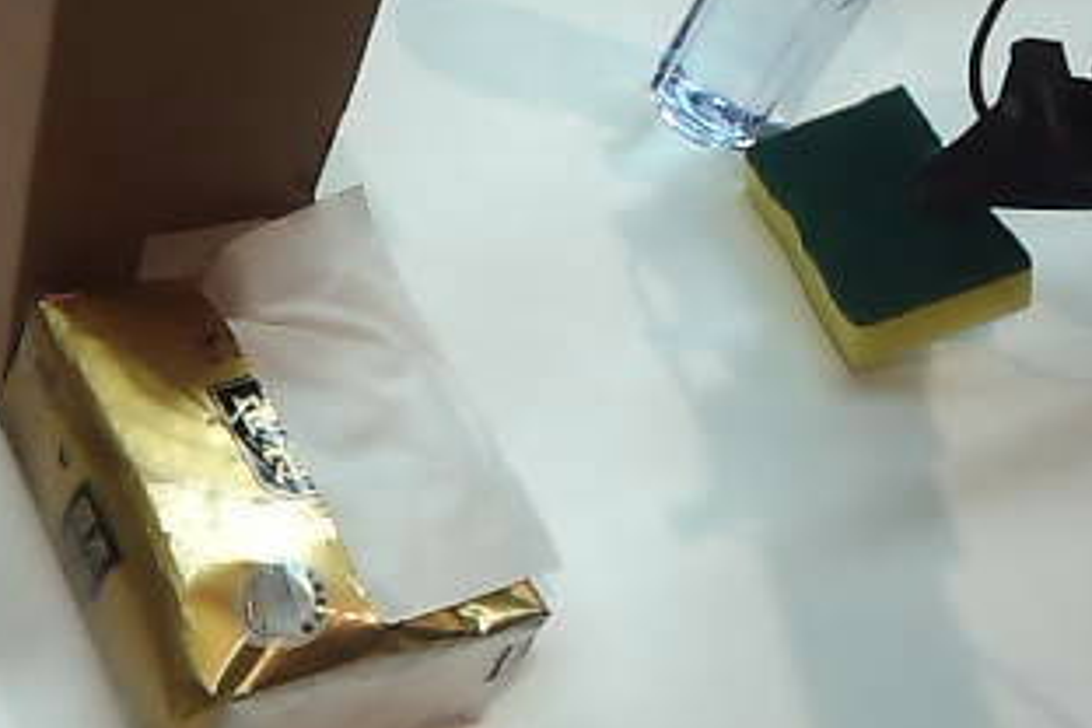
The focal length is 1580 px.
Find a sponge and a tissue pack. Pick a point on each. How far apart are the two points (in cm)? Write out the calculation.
Sponge: at (897, 271), depth ≈ 60.4 cm
Tissue pack: at (260, 673), depth ≈ 37.8 cm
Gap across the image ≈ 25.0 cm
Depth gap = 60.4 - 37.8 = 22.6 cm
Straight-line distance = √(gap across the image² + depth gap²) = √(25.0² + 22.6²) = 33.7 cm
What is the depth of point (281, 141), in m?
0.438
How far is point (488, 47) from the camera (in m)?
0.676
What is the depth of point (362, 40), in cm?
42.2
